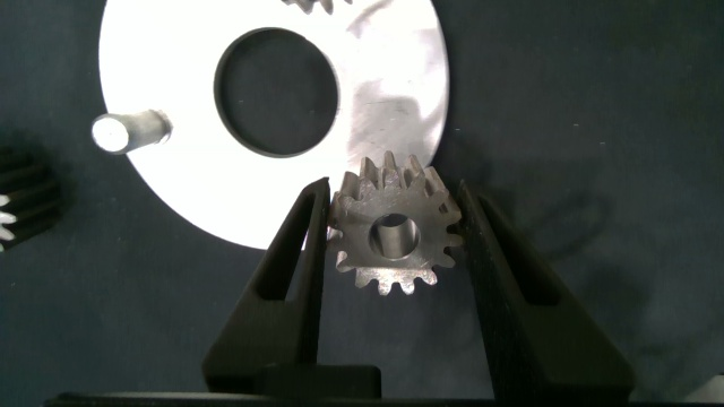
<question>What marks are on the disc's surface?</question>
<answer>faint scratches and scuffs</answer>
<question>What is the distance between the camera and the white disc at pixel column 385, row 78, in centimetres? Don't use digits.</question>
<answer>Fourteen centimetres</answer>
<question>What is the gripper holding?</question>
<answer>a small metal gear</answer>
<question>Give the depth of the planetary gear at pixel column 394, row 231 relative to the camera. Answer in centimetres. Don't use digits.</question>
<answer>Thirteen centimetres</answer>
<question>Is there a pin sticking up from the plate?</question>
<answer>yes</answer>
